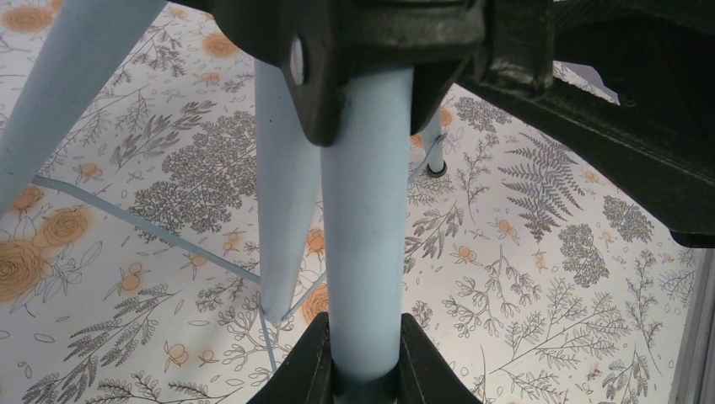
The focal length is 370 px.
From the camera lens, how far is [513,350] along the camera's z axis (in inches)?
11.70

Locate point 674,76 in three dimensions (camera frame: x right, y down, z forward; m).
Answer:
(0.077, -0.031, 0.088)

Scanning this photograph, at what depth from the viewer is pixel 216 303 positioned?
10.41 inches

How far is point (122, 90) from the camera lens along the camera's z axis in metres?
0.339

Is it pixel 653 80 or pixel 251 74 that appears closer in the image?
pixel 653 80

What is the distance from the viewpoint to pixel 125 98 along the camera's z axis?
0.335 m

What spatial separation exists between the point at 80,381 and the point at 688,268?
1.810 feet

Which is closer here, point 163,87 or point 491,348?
point 491,348

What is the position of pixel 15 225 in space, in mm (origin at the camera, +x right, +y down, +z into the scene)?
(-247, 18, 260)

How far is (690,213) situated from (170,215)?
30.7 cm

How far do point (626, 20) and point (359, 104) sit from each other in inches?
3.44

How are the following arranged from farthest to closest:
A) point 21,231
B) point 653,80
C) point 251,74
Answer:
point 251,74 → point 21,231 → point 653,80

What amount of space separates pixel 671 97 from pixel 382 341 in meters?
0.091

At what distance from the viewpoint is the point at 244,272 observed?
279 millimetres

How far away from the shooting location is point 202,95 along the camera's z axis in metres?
0.356

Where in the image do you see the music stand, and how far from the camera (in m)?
[367,210], 0.056 m

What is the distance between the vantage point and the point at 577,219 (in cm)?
38.6

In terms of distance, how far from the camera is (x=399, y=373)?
62mm
